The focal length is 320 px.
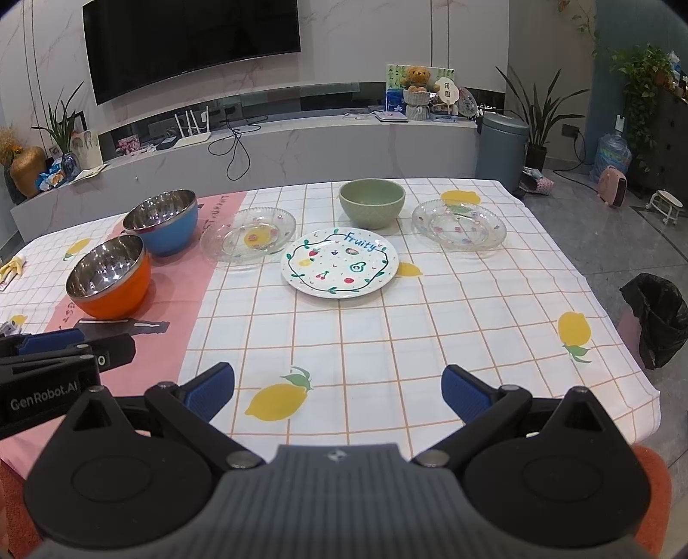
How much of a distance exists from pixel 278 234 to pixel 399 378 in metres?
0.28

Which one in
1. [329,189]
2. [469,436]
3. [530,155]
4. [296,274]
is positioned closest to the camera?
[469,436]

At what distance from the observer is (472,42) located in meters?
1.26

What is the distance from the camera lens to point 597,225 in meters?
1.24

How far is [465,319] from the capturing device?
13.01 inches

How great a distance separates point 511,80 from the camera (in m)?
1.37

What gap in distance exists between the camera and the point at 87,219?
4.940 feet

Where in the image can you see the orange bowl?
(109, 275)

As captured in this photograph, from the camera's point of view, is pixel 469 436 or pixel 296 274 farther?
pixel 296 274

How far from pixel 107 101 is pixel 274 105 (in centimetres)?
105.4

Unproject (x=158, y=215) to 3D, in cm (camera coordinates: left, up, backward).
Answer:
(29.7, 12.3, -46.2)

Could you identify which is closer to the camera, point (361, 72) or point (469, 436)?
point (469, 436)

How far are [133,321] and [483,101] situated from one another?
195.5cm

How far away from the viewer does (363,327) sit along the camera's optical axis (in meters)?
0.33

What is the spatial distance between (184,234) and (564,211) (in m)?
1.68

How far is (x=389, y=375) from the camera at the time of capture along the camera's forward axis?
0.936ft

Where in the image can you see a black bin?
[657, 318]

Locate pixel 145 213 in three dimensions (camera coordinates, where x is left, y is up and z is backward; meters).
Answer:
(0.319, 0.126, -0.452)

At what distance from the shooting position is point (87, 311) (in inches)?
12.23
